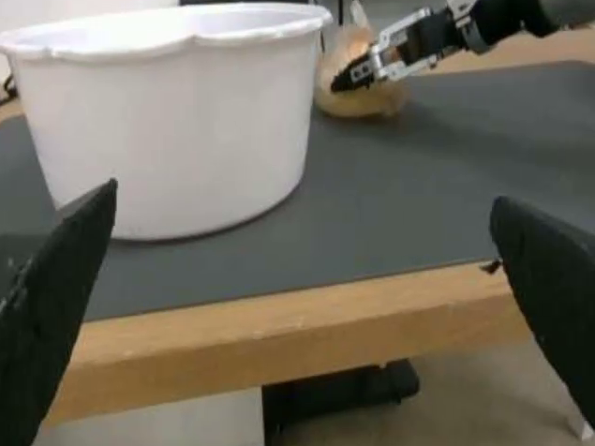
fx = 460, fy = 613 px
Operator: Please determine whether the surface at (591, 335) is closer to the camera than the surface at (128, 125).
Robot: yep
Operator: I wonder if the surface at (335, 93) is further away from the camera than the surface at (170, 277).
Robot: yep
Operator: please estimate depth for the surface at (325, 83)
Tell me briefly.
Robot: Roughly 18.6 inches.
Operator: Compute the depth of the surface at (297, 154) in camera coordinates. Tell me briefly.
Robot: Its depth is about 12.8 inches.
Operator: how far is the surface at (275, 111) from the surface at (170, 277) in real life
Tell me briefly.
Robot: Approximately 4.0 inches.
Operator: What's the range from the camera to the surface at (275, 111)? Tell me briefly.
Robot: Close to 11.3 inches.
